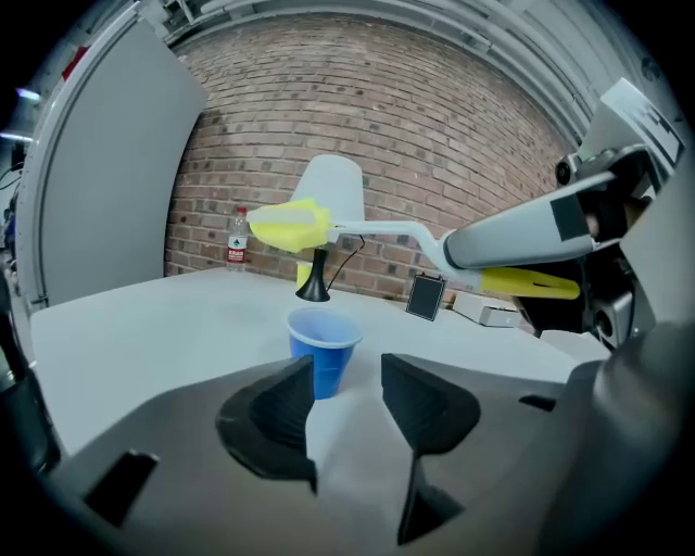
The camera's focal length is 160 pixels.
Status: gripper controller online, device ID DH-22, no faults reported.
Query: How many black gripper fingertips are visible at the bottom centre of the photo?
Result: Two
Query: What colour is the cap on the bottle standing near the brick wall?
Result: Red
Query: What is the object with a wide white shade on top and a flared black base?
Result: It is a table lamp.
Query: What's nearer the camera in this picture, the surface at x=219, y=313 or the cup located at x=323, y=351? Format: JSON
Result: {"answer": "cup located at x=323, y=351"}
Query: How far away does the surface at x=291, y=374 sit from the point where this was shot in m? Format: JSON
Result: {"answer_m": 0.08}
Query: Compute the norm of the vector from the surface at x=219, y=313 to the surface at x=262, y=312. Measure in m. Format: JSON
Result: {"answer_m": 0.08}
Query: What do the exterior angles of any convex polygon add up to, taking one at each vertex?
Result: They always add up to 360 degrees.
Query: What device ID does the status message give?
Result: DH-22
